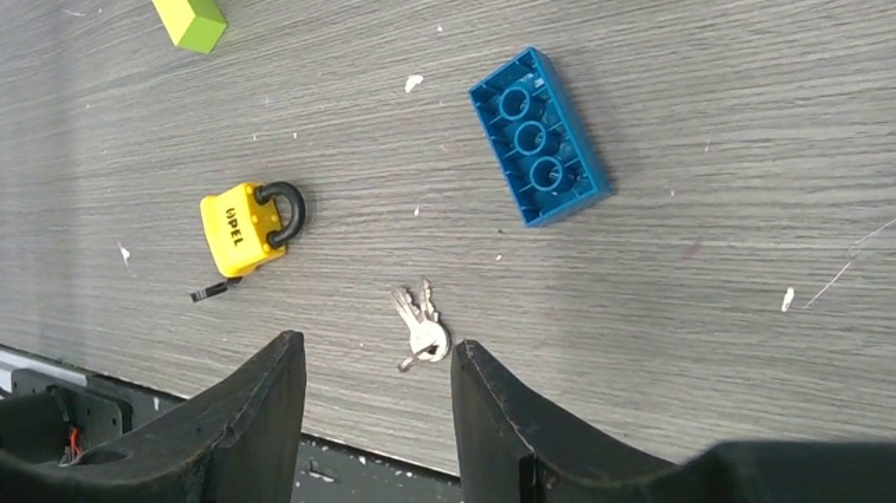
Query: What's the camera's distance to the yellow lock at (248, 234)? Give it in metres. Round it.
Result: Looks like 0.33 metres.
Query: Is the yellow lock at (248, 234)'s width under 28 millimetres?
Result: Nope
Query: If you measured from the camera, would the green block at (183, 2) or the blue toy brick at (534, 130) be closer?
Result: The blue toy brick is closest.
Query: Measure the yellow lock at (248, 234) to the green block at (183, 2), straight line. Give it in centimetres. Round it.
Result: Somewhere around 15 centimetres.
